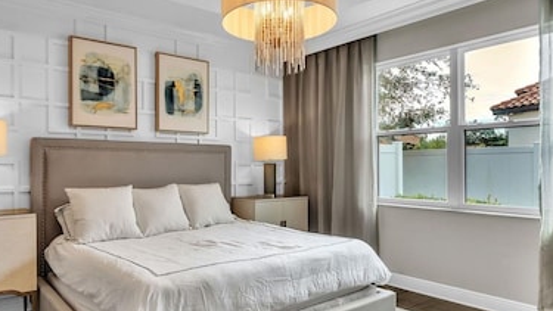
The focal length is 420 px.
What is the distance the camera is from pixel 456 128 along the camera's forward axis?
3.88 metres

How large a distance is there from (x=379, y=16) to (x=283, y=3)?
2000mm

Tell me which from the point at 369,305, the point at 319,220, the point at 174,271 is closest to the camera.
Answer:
the point at 174,271

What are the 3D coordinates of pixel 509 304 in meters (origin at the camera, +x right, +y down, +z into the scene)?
(1.80, 1.17, 3.45)

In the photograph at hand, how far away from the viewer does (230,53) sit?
15.6 feet

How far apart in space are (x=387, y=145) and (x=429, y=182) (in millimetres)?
570

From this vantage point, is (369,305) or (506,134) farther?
(506,134)

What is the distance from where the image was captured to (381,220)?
14.3 feet

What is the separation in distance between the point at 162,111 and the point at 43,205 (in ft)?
4.62

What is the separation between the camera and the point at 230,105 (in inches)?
186

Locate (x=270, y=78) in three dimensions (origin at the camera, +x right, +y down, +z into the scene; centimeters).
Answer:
(-9, -93, 517)

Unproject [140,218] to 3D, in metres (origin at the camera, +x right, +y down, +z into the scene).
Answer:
(-1.10, 0.51, 3.30)

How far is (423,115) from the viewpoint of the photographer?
13.6ft

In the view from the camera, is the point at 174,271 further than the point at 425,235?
No

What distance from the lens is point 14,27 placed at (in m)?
3.22

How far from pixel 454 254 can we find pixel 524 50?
1.75 meters

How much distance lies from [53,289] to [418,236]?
3141 millimetres

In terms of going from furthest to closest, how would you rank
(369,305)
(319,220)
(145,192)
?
(319,220) → (145,192) → (369,305)

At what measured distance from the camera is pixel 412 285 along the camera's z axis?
4.07 metres

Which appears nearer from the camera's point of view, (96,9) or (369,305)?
(369,305)

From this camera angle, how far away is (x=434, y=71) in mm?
4079

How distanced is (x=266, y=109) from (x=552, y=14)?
283 centimetres

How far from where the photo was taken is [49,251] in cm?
296
